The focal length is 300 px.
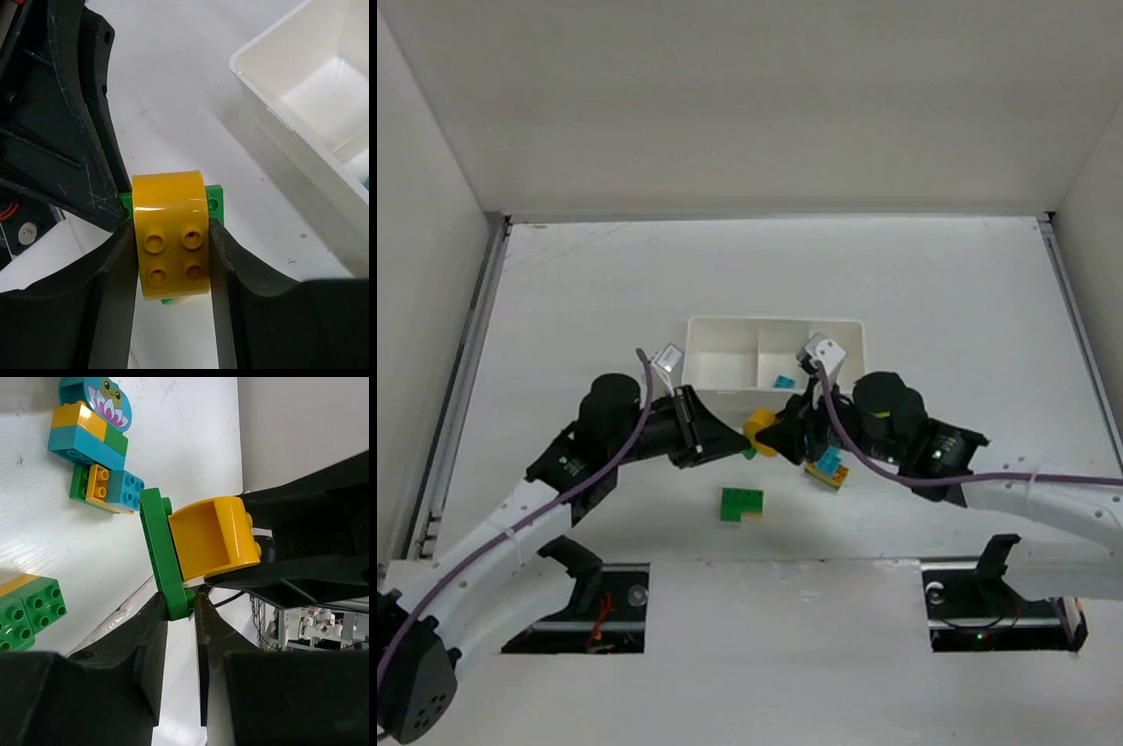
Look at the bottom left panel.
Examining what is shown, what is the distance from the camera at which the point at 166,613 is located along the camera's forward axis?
129 millimetres

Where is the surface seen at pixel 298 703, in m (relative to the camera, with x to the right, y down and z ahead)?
(0.012, 0.015, 0.030)

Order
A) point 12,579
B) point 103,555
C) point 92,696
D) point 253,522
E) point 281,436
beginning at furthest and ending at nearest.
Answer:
point 281,436
point 103,555
point 12,579
point 253,522
point 92,696

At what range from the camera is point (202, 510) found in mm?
135

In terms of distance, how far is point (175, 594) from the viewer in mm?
137

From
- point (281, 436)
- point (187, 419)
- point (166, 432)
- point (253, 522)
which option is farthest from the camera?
point (281, 436)

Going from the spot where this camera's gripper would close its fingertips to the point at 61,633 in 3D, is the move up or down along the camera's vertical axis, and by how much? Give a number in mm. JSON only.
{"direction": "down", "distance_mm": 51}

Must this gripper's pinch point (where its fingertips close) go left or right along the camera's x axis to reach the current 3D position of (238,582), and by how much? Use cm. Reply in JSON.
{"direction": "right", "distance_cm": 2.7}

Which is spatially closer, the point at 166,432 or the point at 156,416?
the point at 156,416

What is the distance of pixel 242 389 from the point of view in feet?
2.19

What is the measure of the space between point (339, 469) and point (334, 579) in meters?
0.06

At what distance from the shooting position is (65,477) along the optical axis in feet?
0.92

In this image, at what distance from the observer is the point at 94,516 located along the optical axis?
12.46 inches

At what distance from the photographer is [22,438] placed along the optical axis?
0.24 m

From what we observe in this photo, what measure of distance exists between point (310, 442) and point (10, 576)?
64.8 cm

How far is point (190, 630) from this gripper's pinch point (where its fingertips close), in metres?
0.41

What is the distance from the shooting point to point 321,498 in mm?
167

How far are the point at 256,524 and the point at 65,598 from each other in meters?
0.20

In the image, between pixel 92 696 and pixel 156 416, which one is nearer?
pixel 92 696

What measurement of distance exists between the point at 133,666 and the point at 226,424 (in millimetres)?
623

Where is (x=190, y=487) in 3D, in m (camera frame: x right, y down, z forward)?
(0.010, -0.121, 0.494)

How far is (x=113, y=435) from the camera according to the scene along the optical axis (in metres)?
0.28

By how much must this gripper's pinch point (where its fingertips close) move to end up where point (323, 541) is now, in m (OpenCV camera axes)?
(0.089, -0.031, 0.042)

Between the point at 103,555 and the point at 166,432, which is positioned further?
the point at 166,432

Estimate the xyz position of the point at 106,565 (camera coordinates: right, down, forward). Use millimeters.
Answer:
(-87, 5, 339)

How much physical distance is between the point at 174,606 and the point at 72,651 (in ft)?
0.70

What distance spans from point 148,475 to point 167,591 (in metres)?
0.28
